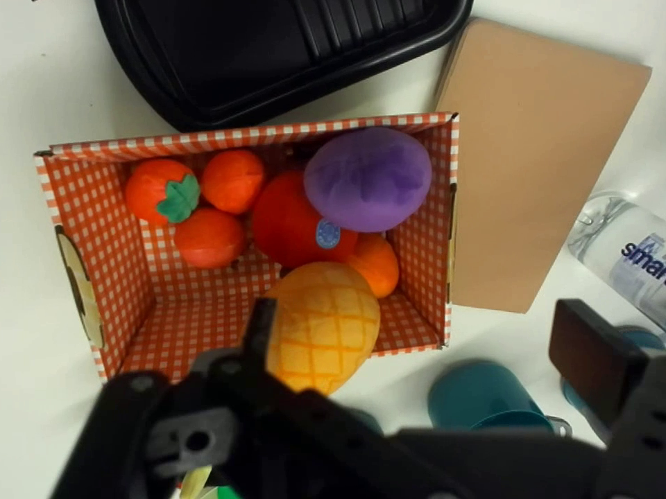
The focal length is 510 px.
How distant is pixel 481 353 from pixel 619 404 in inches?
18.02

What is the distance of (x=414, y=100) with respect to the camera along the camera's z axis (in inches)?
16.61

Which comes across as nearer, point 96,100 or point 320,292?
point 320,292

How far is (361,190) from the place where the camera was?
31.1 cm

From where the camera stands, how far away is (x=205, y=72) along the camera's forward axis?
14.95 inches

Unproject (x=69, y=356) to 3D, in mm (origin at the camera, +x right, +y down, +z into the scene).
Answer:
(-252, 102, 478)

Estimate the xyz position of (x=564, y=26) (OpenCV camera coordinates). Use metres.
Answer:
(0.184, -0.178, 0.414)

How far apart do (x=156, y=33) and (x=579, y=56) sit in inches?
12.98

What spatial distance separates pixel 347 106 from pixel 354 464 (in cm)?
36.6

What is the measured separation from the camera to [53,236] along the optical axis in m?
0.420

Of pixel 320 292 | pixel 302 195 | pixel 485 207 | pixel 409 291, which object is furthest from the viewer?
pixel 485 207

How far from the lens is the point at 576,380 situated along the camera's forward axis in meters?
0.146

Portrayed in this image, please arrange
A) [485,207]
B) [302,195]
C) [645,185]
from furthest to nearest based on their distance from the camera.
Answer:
1. [645,185]
2. [485,207]
3. [302,195]

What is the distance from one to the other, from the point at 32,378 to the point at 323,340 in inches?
13.34

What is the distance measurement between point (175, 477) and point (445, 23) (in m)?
0.358

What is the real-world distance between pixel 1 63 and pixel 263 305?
13.12 inches

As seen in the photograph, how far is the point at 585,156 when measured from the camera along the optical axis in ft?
1.509

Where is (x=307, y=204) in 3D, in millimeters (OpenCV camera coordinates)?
(-18, -32, 360)

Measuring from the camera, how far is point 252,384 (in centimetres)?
10.8

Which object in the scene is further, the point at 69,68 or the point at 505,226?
the point at 505,226

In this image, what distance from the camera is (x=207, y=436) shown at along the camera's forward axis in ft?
0.375

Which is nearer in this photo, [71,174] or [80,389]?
[71,174]

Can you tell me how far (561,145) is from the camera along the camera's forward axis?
0.451 m
